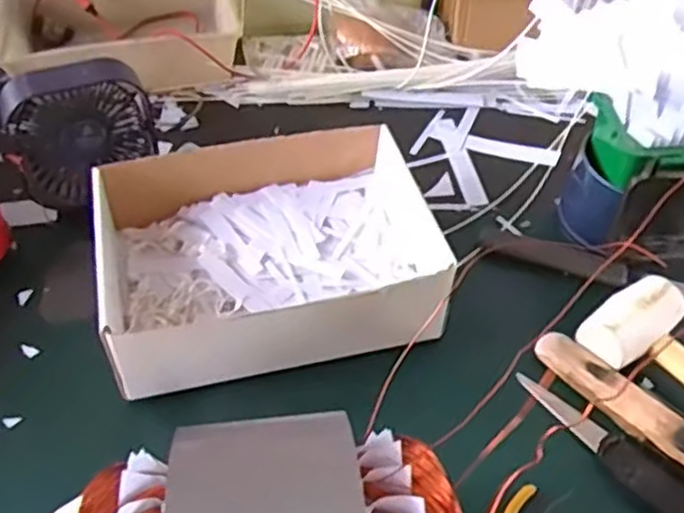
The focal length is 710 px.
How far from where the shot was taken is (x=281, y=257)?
1.830 feet

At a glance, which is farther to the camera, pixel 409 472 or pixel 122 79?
pixel 122 79

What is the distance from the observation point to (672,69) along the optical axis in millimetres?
522

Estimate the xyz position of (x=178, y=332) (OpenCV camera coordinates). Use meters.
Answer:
(-0.108, 0.050, 0.468)

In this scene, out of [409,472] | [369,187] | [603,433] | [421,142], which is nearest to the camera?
[409,472]

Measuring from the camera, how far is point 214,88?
0.76 metres

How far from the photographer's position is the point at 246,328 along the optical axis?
18.68 inches

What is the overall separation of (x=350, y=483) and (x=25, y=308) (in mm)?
395

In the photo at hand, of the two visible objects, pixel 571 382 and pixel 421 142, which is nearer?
pixel 571 382

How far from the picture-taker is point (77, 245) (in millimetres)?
597

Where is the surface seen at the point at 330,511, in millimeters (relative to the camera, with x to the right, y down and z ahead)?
(-4, 92, 257)

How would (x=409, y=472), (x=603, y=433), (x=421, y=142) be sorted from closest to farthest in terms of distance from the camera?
(x=409, y=472)
(x=603, y=433)
(x=421, y=142)

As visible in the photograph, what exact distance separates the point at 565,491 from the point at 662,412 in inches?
3.56

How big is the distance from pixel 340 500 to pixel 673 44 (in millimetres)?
421

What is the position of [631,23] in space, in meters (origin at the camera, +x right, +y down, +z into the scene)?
(0.213, -0.171, 0.528)

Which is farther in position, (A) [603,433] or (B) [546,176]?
(B) [546,176]

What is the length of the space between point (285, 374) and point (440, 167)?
27.6cm

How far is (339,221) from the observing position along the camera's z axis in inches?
23.32

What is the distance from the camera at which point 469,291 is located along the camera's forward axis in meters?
0.55

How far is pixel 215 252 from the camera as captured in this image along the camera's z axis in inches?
21.91

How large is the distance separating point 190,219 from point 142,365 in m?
0.15

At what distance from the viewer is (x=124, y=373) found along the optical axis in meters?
0.48

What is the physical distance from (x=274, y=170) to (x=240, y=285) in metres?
0.12
